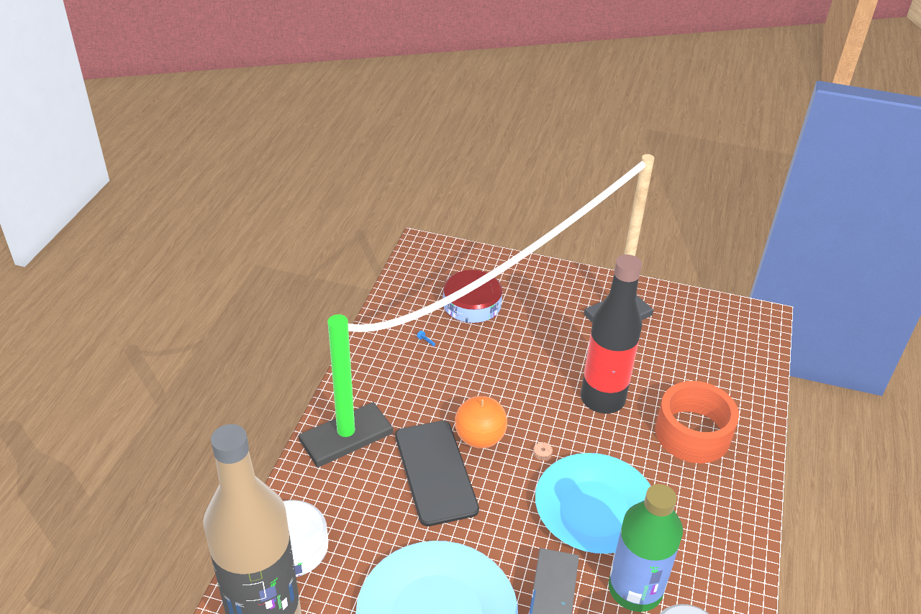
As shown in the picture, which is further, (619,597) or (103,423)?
(103,423)

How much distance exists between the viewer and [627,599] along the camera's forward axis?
104.2cm

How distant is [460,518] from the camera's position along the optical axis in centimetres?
112.9

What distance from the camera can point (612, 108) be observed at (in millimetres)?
3569

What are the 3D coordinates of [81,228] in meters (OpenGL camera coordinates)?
(-1.156, 0.240, -2.953)

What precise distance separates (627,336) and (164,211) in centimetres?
219.8

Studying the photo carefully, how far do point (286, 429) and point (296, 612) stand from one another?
141.5cm

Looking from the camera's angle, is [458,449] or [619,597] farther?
[458,449]

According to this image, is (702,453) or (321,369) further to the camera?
(321,369)

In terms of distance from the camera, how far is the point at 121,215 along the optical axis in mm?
3007

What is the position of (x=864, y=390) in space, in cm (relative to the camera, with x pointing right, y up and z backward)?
(105.7, -21.7, -253.3)

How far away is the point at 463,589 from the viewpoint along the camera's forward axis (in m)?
1.06

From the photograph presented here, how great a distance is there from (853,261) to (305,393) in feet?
4.53

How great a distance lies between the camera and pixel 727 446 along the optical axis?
120.4 cm

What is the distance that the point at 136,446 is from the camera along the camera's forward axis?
2.34m

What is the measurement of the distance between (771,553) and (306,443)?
22.20 inches

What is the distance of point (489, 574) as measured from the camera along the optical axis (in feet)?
3.50
